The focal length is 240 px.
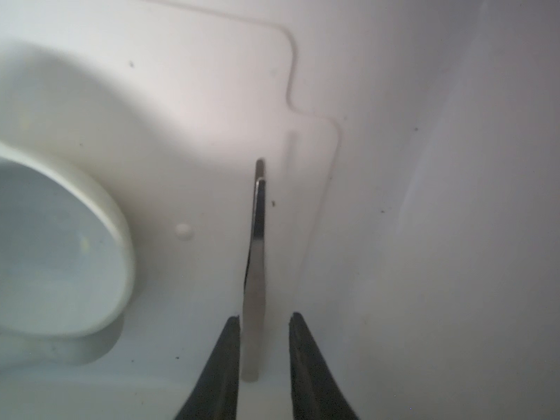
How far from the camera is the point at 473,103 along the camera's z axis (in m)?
0.080

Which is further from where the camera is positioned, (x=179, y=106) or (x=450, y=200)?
(x=450, y=200)

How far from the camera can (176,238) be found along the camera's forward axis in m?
0.091

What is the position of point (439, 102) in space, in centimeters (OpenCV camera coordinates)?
(5.1, -3.3, 7.8)

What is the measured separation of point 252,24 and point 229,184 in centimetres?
4.6

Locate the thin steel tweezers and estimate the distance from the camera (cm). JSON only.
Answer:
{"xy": [256, 254], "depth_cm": 9.9}

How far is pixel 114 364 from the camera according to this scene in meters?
0.123

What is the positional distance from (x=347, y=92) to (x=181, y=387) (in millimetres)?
164

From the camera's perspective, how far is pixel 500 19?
0.069 meters

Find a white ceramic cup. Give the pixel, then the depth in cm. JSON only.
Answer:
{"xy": [24, 247], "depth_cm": 7.4}

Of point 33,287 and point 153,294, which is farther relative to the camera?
point 153,294

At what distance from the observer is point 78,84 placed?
0.204ft

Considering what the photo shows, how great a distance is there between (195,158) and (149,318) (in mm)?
80

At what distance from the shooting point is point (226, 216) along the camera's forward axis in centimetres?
8.9

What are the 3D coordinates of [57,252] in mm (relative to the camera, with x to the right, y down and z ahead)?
(-77, 14, 76)

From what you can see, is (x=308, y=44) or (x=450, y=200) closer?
(x=308, y=44)

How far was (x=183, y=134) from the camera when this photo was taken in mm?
73

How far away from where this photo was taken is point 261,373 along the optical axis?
0.453ft

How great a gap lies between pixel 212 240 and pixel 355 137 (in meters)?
0.064

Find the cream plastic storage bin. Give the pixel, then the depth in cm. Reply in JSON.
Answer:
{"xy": [449, 182], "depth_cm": 9.3}
